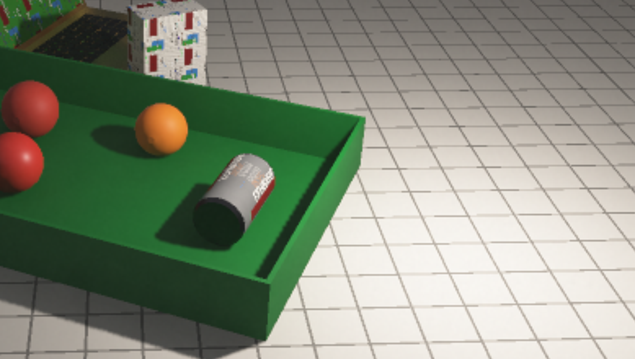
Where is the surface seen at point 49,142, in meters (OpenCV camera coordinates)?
(-0.375, -0.051, 1.356)

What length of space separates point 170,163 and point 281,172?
0.151 m

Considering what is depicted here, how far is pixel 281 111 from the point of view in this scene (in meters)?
1.364

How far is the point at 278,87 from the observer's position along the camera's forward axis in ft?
5.154

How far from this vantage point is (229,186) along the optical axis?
1.170 metres

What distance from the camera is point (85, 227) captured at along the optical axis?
1186 mm

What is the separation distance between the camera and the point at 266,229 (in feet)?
3.998

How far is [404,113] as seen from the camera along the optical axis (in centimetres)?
152.5

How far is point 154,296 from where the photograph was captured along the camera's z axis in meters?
1.060

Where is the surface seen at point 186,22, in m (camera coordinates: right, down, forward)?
(-0.187, -0.227, 1.409)

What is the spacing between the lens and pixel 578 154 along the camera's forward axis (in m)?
1.455
